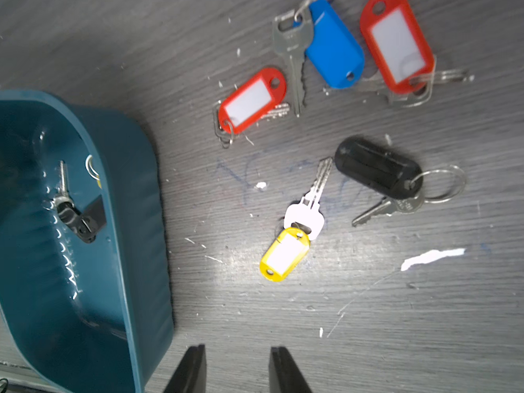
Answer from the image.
(1) quick check: the silver key at (291, 41) left or right of the tool tip
Tell me briefly.
Solution: Easy: right.
(2) Operator check: the rounded teal plastic storage box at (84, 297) left or right of TCP? Tell me briefly.
Solution: That's left.
(3) Lateral offset, tool tip to the yellow-tagged key at (288, 249) (inches)? Tell me briefly.
Solution: Probably 1.2 in to the right.
(4) remaining end effector advance to the rounded teal plastic storage box (inches)? Tell me briefly.
Solution: 6.2 in or so.
